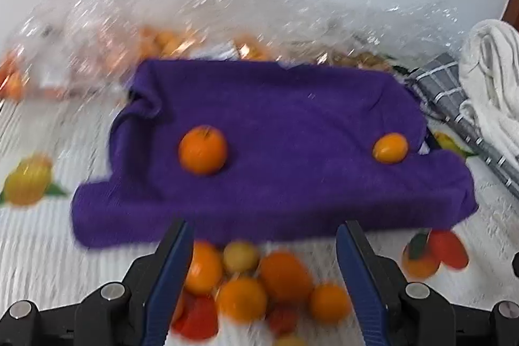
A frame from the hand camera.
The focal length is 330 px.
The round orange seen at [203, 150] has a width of 4 cm.
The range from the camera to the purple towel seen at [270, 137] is 34 cm.
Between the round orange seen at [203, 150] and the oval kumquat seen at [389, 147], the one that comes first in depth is the round orange.
